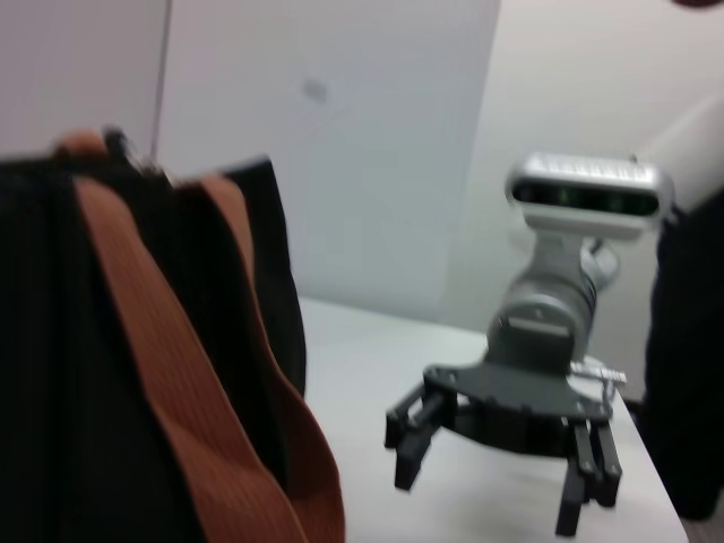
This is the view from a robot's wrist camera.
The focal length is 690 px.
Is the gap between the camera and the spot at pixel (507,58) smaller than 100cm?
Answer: no
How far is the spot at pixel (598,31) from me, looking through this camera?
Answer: 204.7cm
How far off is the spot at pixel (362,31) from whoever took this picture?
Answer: 88.1cm
